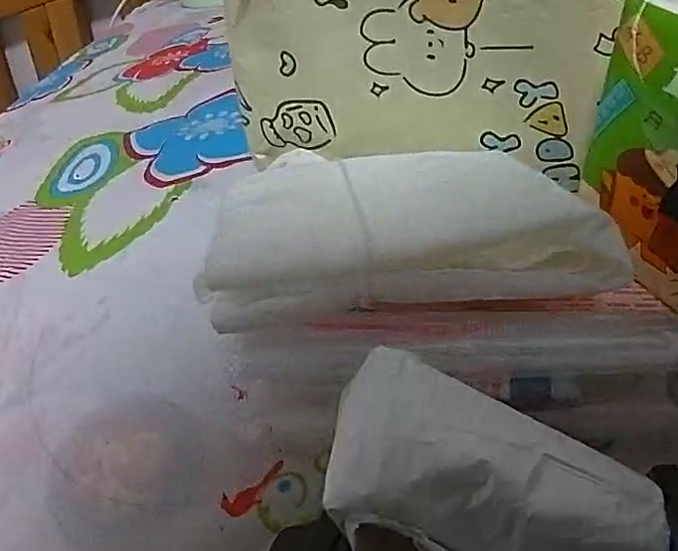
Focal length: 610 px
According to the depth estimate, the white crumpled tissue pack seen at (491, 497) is 8.5 cm from the camera.
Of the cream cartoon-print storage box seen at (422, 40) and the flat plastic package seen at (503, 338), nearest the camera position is the flat plastic package.
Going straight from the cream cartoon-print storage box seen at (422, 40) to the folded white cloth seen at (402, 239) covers 6.8 cm.
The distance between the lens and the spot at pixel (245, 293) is 11.7 cm.
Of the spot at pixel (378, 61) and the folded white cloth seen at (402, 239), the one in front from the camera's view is the folded white cloth seen at (402, 239).
